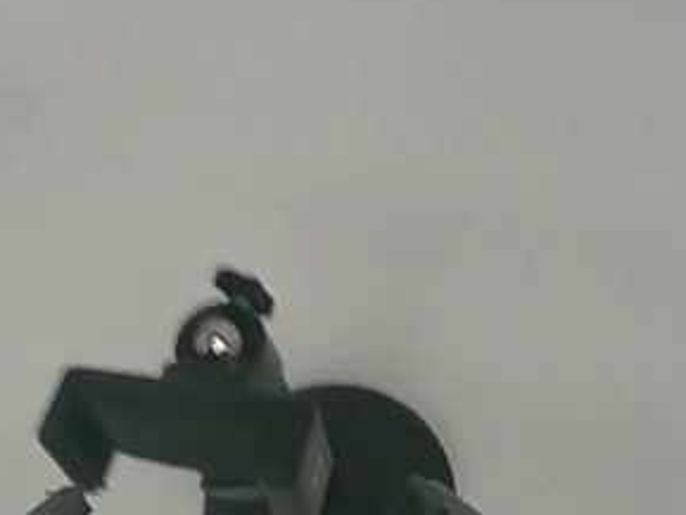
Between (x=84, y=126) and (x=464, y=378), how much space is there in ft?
0.900

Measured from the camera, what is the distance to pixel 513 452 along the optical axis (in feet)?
1.351

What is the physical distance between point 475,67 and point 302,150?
4.06 inches

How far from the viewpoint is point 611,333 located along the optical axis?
435mm

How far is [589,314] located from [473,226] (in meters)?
0.073

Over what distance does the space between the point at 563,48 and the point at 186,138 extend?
20.9cm

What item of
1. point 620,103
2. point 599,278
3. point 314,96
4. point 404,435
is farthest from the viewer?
point 314,96

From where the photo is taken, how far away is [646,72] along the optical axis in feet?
1.663

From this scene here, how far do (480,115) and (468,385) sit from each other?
0.154 metres

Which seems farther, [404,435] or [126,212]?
[126,212]

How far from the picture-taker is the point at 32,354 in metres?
0.476

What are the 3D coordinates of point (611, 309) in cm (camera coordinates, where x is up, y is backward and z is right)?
(-2.5, -44.1, 12.3)

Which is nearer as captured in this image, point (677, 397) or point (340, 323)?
point (677, 397)

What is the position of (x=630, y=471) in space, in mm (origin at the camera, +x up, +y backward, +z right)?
(-92, -400, 123)

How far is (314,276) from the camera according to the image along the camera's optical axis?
18.68 inches

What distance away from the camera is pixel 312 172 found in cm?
50.8

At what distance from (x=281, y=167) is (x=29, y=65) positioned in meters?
0.192

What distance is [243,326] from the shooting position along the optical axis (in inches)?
10.39

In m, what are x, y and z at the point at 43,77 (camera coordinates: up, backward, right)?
(0.111, -0.578, -0.185)

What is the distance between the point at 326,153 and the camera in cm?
51.3

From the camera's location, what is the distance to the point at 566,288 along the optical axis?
45.0 cm

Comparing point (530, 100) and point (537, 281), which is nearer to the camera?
point (537, 281)

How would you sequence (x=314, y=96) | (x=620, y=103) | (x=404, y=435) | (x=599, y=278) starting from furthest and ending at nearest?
(x=314, y=96) → (x=620, y=103) → (x=599, y=278) → (x=404, y=435)
